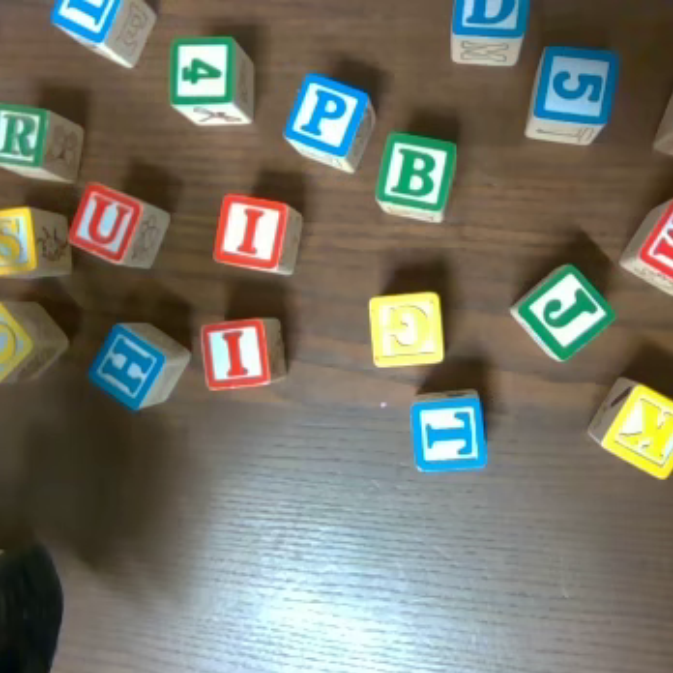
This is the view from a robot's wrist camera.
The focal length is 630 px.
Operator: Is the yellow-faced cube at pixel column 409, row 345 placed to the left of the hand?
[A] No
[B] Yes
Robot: [A]
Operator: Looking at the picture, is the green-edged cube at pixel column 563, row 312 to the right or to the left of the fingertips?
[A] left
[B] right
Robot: [B]
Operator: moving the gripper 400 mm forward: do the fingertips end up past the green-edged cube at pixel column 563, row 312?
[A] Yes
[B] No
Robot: [A]
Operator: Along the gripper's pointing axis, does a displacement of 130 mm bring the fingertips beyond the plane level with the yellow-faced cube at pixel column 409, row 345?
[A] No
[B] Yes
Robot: [A]
